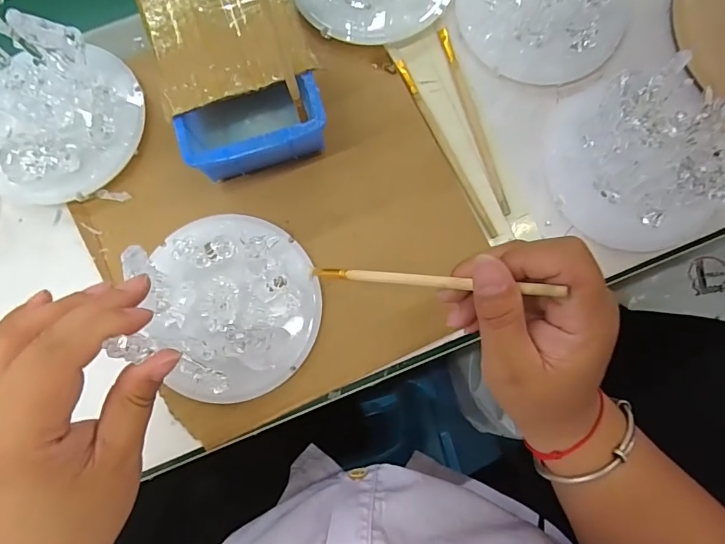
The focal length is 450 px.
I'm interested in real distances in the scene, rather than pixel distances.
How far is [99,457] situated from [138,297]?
0.072m

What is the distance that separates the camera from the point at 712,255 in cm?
67.1

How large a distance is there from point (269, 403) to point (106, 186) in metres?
0.200

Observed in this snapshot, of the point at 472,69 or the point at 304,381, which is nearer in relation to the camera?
the point at 304,381

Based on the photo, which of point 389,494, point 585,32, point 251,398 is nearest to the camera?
point 389,494

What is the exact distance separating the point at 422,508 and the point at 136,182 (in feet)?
0.995

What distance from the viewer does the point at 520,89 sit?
14.11 inches

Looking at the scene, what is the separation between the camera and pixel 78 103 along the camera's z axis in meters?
0.332

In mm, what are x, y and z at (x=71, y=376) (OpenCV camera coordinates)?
(-117, 42, 182)

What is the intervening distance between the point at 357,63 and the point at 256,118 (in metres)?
0.094

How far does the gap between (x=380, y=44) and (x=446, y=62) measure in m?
0.054

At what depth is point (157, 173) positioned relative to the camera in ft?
1.126

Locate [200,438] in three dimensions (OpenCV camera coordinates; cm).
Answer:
(-11.3, 11.6, 31.6)

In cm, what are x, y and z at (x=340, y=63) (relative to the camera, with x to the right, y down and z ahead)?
(-1.7, -16.3, 35.5)

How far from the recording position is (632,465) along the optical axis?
263 mm

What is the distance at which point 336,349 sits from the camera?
0.328m

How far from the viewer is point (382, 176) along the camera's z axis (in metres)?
0.338

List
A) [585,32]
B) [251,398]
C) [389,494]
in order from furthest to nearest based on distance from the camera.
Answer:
[585,32]
[251,398]
[389,494]

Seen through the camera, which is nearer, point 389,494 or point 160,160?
point 389,494

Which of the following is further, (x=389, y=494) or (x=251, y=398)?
(x=251, y=398)

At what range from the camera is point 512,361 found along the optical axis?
0.208 metres

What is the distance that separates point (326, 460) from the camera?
17.18 inches

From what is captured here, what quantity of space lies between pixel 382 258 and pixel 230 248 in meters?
0.108
